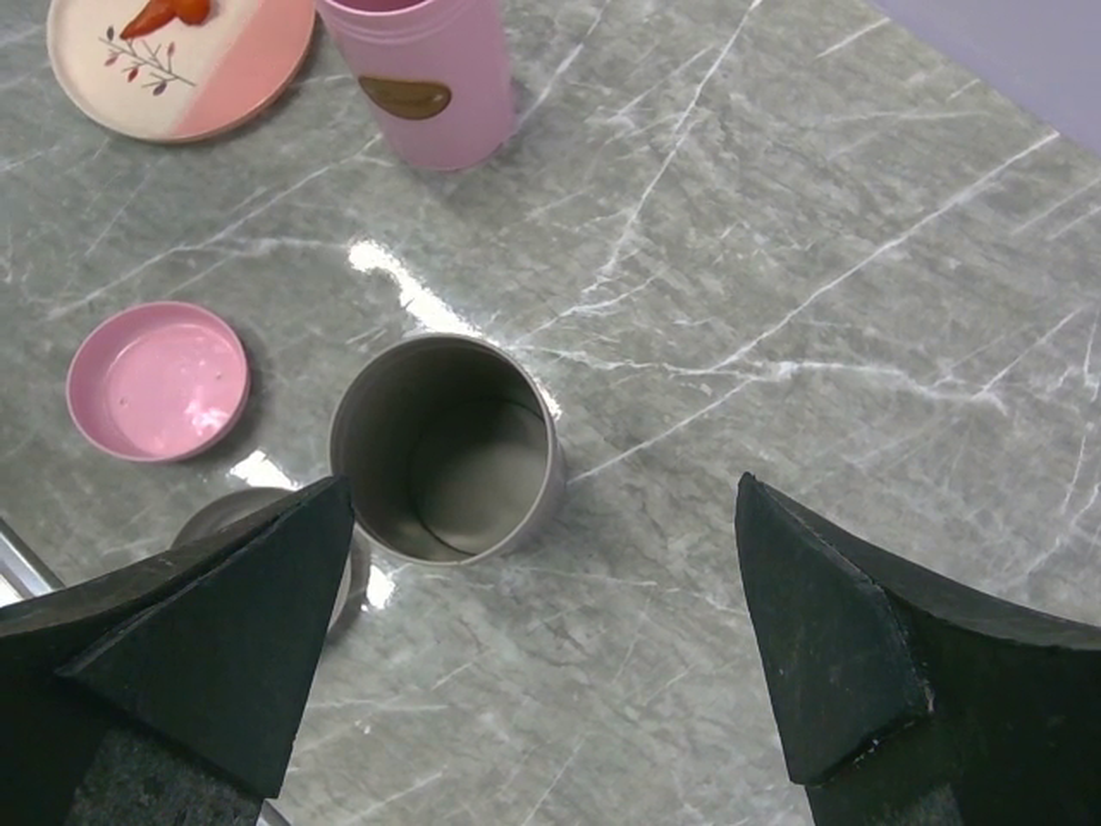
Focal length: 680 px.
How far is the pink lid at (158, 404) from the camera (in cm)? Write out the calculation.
True size ≈ 10.9 cm
Endpoints: (158, 303), (158, 462)
Apparent size = 462 - 303 = 159 px
Distance from the camera = focal length * true size / apparent size = 680 * 10.9 / 159 = 46.6 cm
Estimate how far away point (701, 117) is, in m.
0.500
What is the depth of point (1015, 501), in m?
0.442
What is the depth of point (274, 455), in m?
0.466
